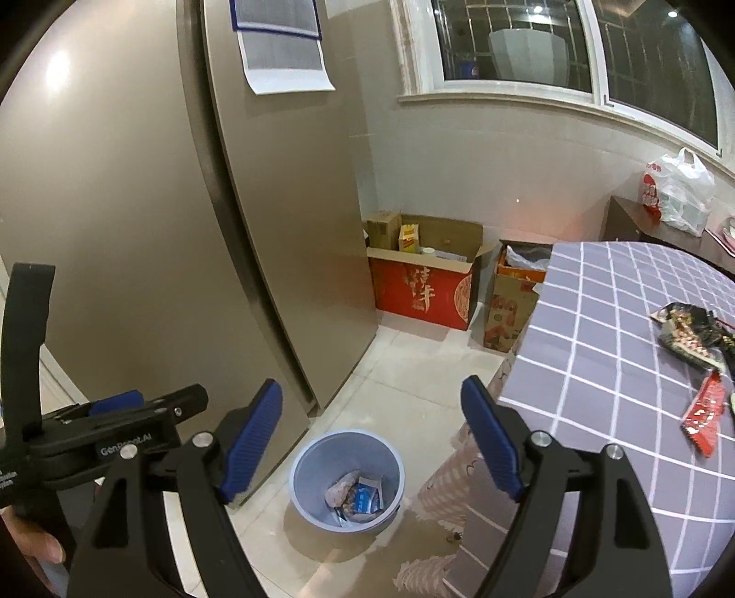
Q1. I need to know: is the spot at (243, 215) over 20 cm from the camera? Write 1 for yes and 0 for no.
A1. 1

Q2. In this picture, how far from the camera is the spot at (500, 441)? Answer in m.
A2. 0.074 m

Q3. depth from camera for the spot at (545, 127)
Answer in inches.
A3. 27.3 in

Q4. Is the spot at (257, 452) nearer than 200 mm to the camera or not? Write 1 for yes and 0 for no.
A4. 1

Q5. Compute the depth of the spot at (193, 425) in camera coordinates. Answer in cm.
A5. 48.5 cm

